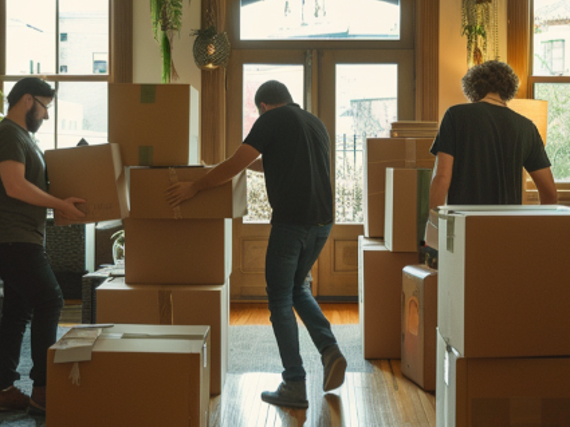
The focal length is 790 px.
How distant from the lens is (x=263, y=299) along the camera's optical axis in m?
5.84

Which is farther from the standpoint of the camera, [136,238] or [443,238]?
[136,238]

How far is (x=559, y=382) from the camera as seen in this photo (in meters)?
2.33

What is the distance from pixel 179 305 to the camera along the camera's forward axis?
3425 mm

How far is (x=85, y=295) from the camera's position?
4084mm

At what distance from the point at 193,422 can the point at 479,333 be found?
3.06ft

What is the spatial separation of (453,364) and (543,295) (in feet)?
1.12

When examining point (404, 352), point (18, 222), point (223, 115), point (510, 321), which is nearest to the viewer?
point (510, 321)

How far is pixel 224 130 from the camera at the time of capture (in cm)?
582

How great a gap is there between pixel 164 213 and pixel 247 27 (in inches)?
112

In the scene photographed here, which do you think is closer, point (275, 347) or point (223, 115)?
point (275, 347)

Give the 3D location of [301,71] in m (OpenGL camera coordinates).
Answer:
(0.12, 1.06, -5.84)

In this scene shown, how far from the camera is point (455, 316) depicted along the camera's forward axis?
2.39 metres

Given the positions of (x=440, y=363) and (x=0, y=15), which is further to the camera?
(x=0, y=15)

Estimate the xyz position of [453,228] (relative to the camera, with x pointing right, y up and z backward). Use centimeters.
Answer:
(52, -4, -240)

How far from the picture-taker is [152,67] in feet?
19.0

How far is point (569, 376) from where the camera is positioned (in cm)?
233

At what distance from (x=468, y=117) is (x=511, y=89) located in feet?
0.86

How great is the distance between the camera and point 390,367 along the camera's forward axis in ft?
12.8

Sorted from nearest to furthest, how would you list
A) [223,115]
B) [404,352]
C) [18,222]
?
[18,222] < [404,352] < [223,115]

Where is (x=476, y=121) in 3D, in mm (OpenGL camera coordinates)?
(797, 384, -3225)

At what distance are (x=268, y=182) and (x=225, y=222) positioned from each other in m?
0.36

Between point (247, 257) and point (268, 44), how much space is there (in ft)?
5.20
